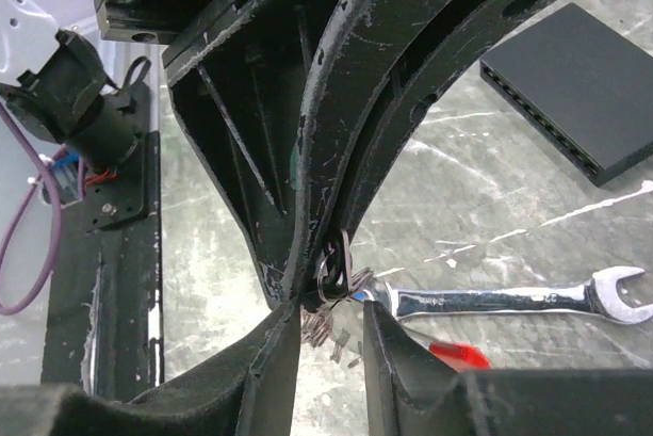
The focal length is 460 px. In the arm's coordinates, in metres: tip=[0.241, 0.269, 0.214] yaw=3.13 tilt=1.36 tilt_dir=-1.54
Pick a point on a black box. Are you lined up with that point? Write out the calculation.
Black box: at (600, 96)
Spot straight below the gripper: (412, 411)
Error right in the image ≈ 0.169 m
Error up in the image ≈ 0.229 m
Image right, in the arm's axes = (cos(yaw), sin(yaw)) = (cos(3.13), sin(3.13)) = (-1.000, 0.012)
Image up, in the arm's axes = (-sin(yaw), cos(yaw)) = (-0.012, -1.000)
Move = error right × image right + error up × image up = 0.169 × (-1.000, 0.012) + 0.229 × (-0.012, -1.000) = (-0.172, -0.227) m
Target = tip + move = (0.241, 0.269) + (-0.172, -0.227) = (0.069, 0.042) m
Distance to move = √((-0.172)² + (-0.227)²) = 0.285 m
Lined up (within 0.02 m)? 0.285 ≥ 0.02, so no
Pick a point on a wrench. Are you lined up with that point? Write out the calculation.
Wrench: at (591, 297)
Spot straight below the gripper: (412, 411)
Error right in the image ≈ 0.131 m
Error up in the image ≈ 0.070 m
Image right, in the arm's axes = (cos(yaw), sin(yaw)) = (cos(3.13), sin(3.13)) = (-1.000, 0.012)
Image up, in the arm's axes = (-sin(yaw), cos(yaw)) = (-0.012, -1.000)
Move = error right × image right + error up × image up = 0.131 × (-1.000, 0.012) + 0.070 × (-0.012, -1.000) = (-0.132, -0.068) m
Target = tip + move = (0.241, 0.269) + (-0.132, -0.068) = (0.109, 0.201) m
Distance to move = √((-0.132)² + (-0.068)²) = 0.148 m
Lined up (within 0.02 m)? 0.148 ≥ 0.02, so no
